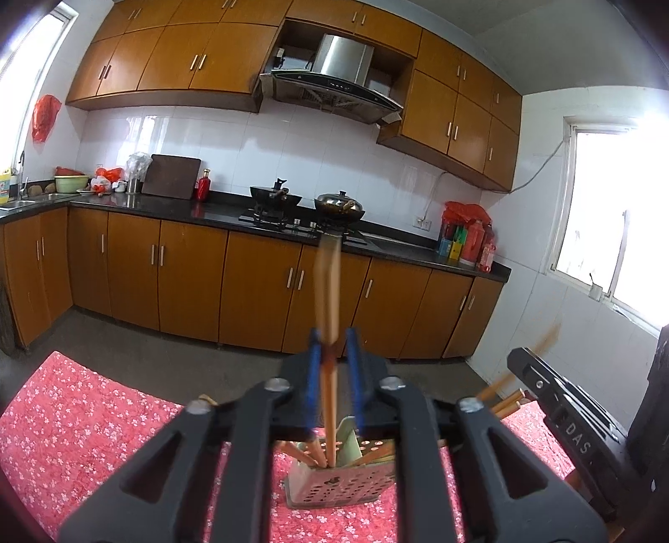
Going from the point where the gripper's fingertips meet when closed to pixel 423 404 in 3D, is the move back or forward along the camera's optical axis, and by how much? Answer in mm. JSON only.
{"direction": "back", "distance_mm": 65}

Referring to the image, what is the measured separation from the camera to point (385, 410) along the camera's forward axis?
0.227 feet

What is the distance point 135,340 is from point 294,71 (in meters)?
1.739

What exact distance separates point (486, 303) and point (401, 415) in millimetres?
1961

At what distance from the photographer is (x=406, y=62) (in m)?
1.269

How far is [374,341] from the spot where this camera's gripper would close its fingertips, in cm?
150.0

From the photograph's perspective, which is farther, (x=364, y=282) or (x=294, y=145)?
(x=294, y=145)

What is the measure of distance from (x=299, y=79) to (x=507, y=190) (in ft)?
5.661

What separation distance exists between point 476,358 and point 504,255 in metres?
0.866

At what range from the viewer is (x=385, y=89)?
5.108 ft

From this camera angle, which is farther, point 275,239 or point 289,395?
point 275,239

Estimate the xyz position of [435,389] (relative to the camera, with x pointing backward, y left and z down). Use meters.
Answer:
(-1.487, -0.672, 0.771)

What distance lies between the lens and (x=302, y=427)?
0.206 feet

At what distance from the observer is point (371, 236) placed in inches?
70.77

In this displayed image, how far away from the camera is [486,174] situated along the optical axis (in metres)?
1.558

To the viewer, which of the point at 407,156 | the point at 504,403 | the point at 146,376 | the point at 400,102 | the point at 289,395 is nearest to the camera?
the point at 289,395

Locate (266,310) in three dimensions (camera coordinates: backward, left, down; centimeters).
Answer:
(-133.1, 36.0, 20.4)

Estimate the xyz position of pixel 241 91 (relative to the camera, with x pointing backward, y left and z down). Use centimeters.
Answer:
(-109.1, 51.0, -99.9)

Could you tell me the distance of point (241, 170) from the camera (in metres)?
1.566

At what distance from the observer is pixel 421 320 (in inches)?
61.93

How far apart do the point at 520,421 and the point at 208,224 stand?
1.410 meters

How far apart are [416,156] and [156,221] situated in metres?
1.762

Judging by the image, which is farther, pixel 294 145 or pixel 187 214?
pixel 294 145

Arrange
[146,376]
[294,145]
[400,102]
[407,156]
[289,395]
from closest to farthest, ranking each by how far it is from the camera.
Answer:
[289,395]
[146,376]
[400,102]
[294,145]
[407,156]

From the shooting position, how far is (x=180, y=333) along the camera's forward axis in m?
1.268

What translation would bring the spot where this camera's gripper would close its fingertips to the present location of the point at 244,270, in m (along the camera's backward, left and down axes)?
(-1.104, 0.444, -0.044)

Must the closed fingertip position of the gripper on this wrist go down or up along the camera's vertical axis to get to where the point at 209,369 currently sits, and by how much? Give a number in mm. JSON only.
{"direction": "down", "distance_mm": 479}
